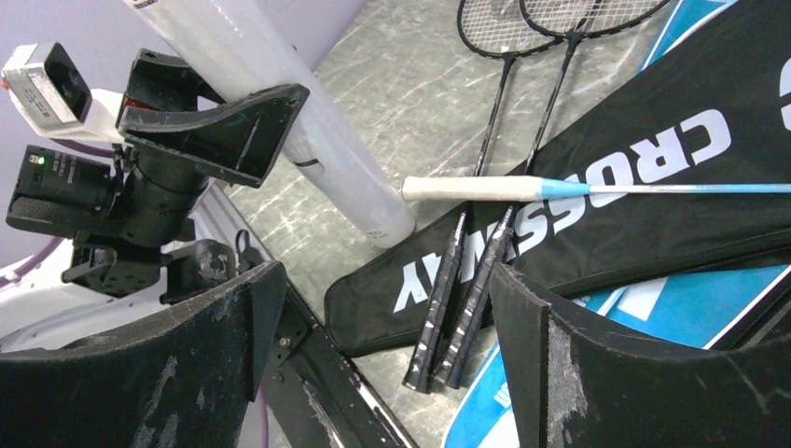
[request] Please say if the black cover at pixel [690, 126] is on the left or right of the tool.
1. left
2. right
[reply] 2
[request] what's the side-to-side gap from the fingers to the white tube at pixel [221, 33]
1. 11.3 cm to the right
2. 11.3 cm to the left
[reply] 2
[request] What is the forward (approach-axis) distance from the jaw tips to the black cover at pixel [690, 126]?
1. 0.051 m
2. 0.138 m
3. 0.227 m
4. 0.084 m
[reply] 3
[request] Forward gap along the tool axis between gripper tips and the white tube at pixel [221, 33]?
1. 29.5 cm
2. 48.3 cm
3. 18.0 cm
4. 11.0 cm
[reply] 3
